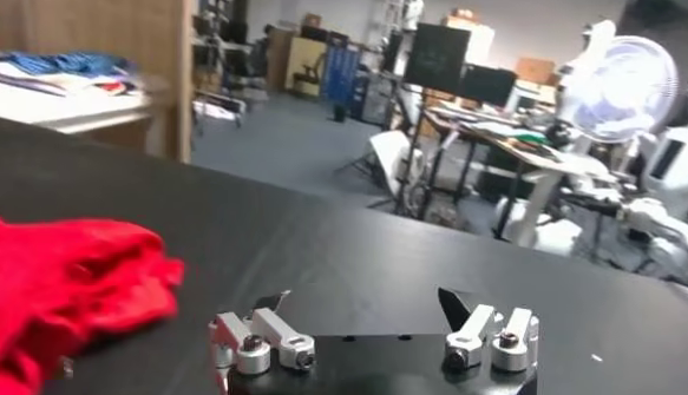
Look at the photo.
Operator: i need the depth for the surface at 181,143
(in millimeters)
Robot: 1075
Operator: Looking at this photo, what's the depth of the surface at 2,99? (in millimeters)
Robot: 776
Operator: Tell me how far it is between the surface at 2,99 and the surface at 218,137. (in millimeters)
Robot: 2968
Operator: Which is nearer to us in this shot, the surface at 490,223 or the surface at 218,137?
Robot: surface at 490,223
